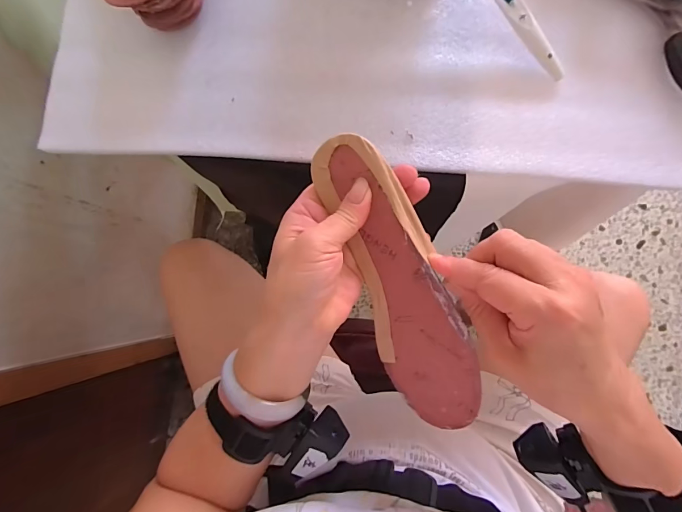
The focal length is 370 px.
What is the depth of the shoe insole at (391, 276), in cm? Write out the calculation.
Endpoints: (338, 135), (458, 428)
True size ≈ 22.8 cm
Size in the image = √((458 − 338)² + (428 − 135)²) = 317 px
Distance from the camera = focal length × true size ÷ size in the image = 370 × 22.8 ÷ 317 = 26.6 cm
